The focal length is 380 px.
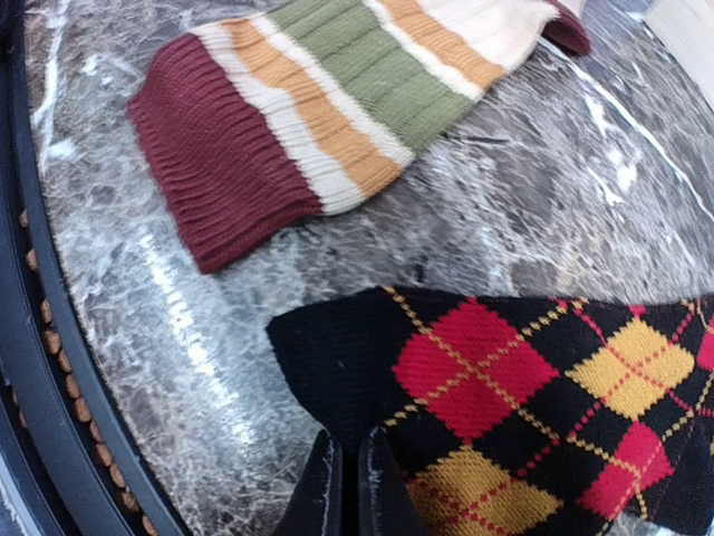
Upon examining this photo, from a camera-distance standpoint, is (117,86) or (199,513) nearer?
(199,513)

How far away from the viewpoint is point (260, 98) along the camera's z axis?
0.336 ft

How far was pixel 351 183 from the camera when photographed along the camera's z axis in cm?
10.4

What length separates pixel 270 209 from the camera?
0.330 feet

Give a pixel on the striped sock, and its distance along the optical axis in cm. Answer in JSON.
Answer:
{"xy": [335, 101], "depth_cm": 11.3}

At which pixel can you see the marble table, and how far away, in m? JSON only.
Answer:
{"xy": [524, 190], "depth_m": 0.115}

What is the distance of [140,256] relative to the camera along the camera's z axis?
10.4 centimetres

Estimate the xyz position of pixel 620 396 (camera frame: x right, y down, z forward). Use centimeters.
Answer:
(8.5, 4.0, 9.3)

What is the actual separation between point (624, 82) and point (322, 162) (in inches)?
5.97

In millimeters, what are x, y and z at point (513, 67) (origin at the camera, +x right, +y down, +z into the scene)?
(61, -74, 118)

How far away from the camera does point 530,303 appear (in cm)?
10.2

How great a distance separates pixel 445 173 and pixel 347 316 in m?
0.06

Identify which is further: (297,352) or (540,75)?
(540,75)

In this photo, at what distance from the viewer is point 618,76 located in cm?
13.2

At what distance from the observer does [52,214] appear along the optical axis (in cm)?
10.5

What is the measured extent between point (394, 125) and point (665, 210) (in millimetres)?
119

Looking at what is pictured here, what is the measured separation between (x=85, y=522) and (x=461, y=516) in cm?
11.7

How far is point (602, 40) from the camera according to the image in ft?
0.45

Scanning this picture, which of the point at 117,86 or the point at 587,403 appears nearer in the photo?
the point at 587,403
